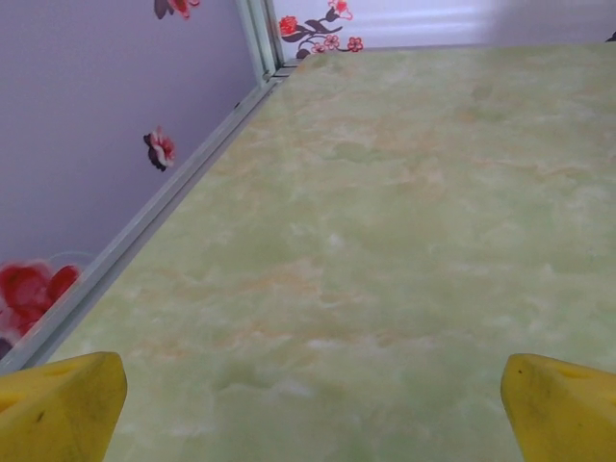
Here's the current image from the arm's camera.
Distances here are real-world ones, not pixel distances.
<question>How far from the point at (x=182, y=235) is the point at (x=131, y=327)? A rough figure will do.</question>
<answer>7 cm</answer>
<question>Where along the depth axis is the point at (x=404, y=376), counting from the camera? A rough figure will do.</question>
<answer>17 cm</answer>
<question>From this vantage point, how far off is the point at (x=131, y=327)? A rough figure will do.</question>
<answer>21 cm</answer>
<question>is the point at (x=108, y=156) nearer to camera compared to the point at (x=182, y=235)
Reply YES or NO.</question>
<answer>NO</answer>
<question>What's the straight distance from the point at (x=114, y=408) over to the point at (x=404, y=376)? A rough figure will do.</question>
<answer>12 cm</answer>
